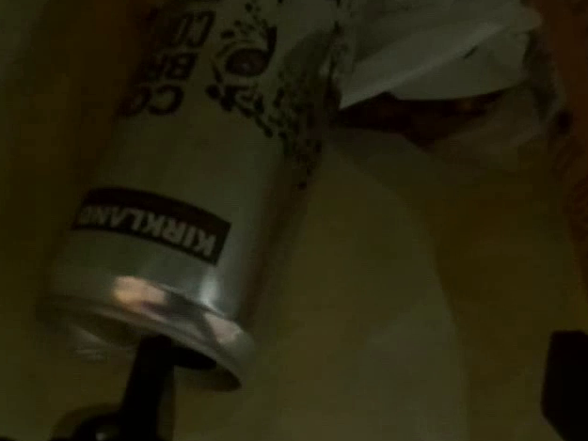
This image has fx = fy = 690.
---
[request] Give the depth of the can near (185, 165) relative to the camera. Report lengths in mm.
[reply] 157mm
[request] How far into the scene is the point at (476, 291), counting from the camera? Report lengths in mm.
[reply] 243mm
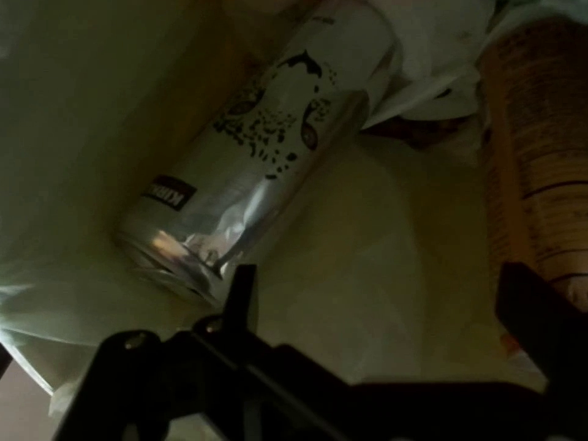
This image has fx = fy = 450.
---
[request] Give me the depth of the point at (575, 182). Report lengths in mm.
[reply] 165mm
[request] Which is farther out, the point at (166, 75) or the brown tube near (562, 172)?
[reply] the point at (166, 75)
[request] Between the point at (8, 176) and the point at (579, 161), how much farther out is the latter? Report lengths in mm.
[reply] 42mm
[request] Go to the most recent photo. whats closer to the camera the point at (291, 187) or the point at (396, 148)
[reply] the point at (291, 187)
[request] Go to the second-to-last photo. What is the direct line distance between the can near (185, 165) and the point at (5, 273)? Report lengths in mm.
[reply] 50mm
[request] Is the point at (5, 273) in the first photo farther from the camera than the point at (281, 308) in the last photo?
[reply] no
